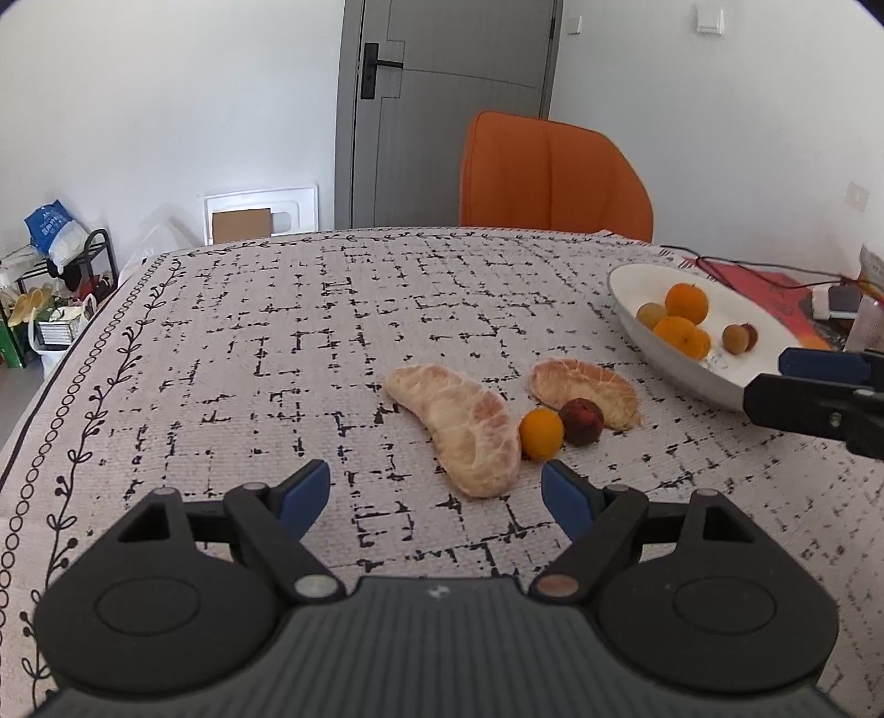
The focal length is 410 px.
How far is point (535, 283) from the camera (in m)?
0.36
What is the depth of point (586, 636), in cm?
4.5
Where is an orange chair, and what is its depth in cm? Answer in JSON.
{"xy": [553, 172], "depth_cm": 76.1}
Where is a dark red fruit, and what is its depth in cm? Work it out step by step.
Position in the image: (580, 421)
Edge pixels: (576, 398), (588, 445)
Apparent span = √((588 − 576)² + (445 − 398)²) = 49 px
Real span ≈ 2.6 cm
Distance = focal length × real span ÷ apparent span = 410 × 2.6 ÷ 49 = 21.8 cm
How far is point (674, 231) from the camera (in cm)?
103.4
